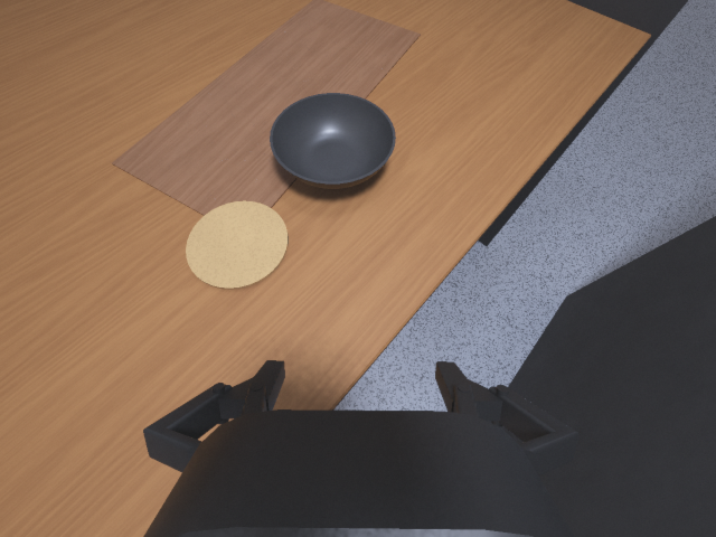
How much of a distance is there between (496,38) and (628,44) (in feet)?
0.702

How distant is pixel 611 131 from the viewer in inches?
56.01

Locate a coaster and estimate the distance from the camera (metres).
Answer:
(237, 245), 0.319 metres

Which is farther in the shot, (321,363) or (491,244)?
(491,244)

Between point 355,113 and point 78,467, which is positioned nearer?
point 78,467

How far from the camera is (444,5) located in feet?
1.758

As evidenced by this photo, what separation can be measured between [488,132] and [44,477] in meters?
0.562

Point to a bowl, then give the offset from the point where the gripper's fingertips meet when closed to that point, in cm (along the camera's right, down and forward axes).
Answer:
(332, 140), offset (-3.2, -20.8, 24.0)

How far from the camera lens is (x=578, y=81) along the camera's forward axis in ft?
1.492

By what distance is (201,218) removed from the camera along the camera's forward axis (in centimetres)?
33.2

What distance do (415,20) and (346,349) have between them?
551mm

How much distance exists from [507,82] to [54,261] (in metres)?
0.607

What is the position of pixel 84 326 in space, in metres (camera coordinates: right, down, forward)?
(-0.255, 0.054, 0.287)

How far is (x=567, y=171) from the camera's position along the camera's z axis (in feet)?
4.308

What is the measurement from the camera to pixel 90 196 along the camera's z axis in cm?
35.0

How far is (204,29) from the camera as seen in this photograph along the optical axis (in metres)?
0.491

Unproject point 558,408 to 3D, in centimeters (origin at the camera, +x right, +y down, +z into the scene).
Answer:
(40.7, 28.5, 62.4)

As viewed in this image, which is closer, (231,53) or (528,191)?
(231,53)

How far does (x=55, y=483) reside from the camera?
0.236m
